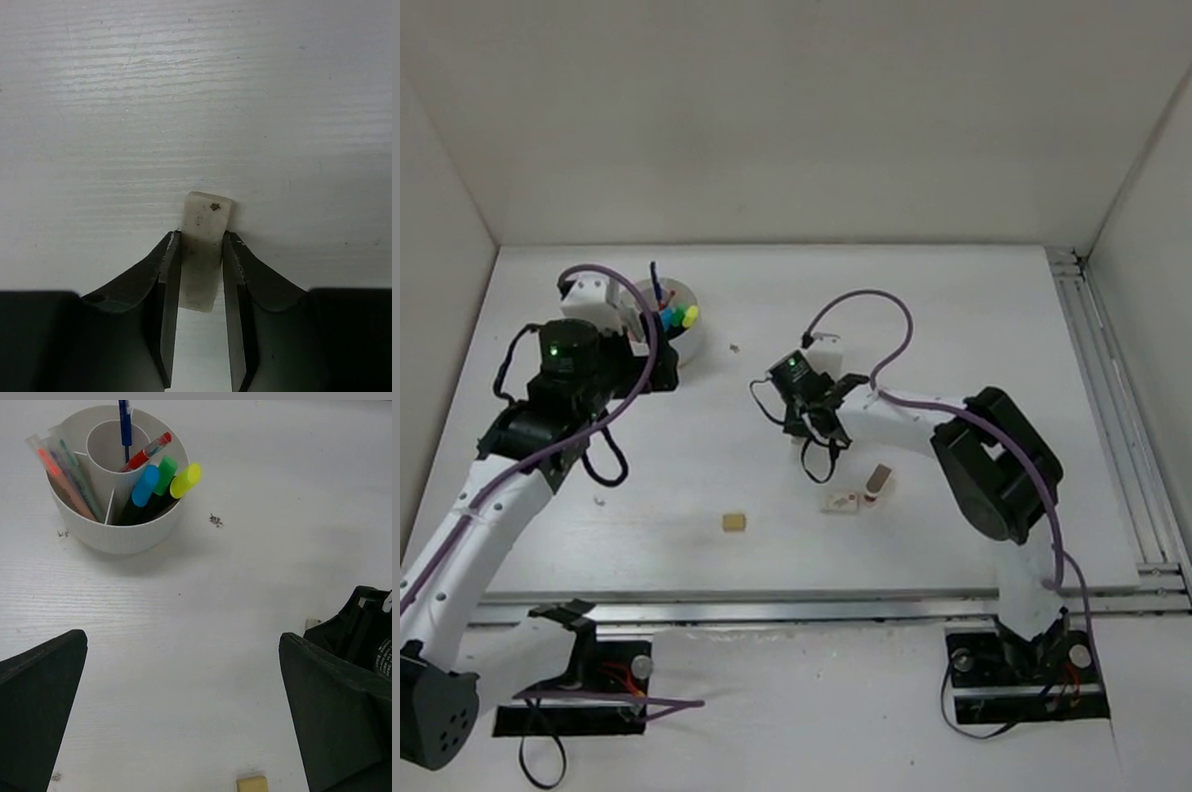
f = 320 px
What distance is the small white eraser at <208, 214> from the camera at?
142 mm.
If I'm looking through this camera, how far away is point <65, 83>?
150 mm.
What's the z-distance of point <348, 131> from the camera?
133 mm.
